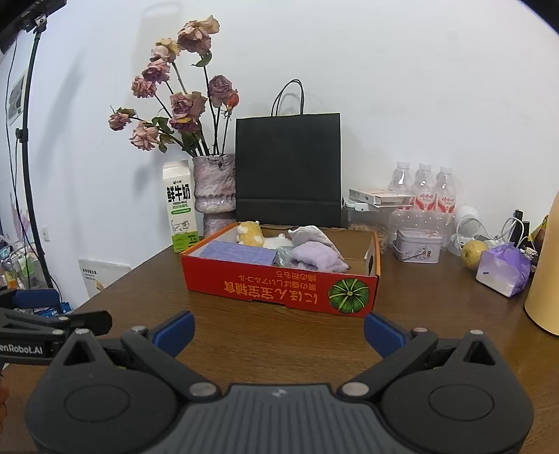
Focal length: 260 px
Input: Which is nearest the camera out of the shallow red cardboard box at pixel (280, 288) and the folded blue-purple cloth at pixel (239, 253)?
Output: shallow red cardboard box
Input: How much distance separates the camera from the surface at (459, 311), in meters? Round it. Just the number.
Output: 0.34
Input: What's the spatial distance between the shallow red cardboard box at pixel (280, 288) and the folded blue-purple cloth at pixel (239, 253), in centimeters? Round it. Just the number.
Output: 12
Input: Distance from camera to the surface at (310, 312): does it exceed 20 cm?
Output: yes
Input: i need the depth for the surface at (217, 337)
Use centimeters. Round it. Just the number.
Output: 33
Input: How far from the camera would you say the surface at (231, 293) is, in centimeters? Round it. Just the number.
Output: 42
